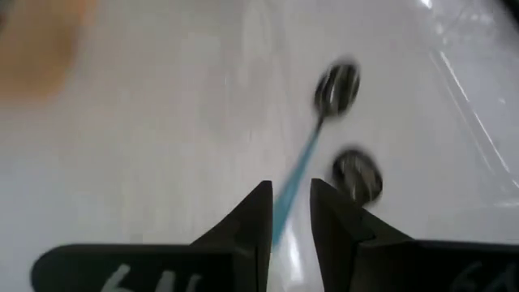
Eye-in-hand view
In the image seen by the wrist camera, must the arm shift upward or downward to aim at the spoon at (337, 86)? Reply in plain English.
Up, toward the spoon at (337, 86).
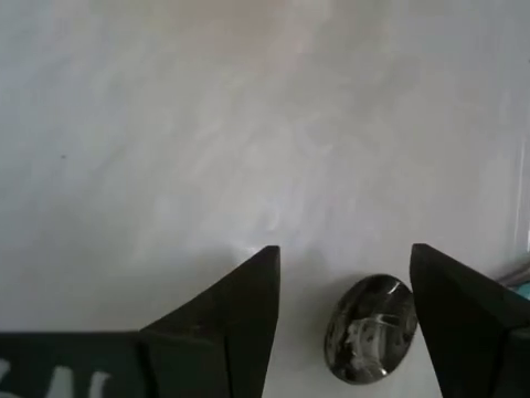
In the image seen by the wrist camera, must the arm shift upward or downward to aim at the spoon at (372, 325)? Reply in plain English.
Down, toward the spoon at (372, 325).
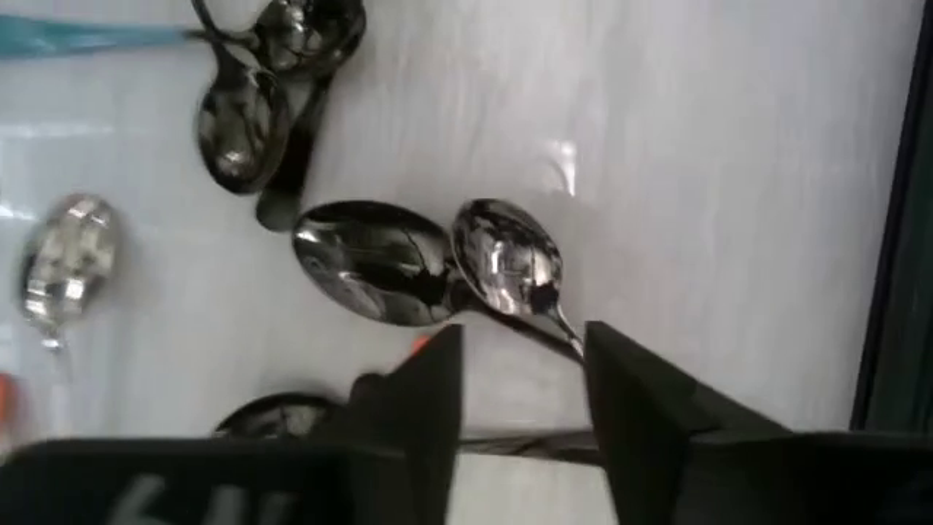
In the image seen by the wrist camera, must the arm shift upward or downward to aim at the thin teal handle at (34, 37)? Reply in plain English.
Up, toward the thin teal handle at (34, 37).
